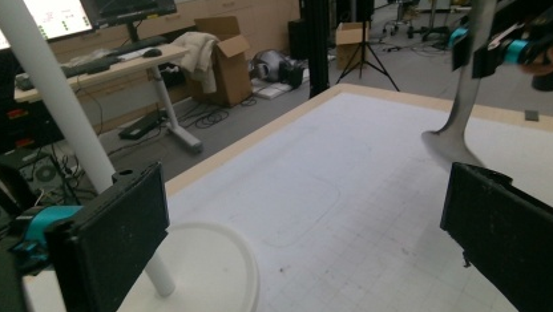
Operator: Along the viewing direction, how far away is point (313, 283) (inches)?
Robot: Close to 12.3 inches.
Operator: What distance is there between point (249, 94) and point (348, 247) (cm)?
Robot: They're about 229.7 centimetres apart.
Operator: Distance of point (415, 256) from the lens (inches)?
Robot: I'd estimate 12.8 inches.
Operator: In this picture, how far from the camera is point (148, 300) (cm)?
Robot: It's roughly 30.7 centimetres from the lens.
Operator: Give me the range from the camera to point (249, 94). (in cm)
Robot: Estimated at 252.6 centimetres.
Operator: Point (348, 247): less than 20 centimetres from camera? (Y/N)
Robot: N
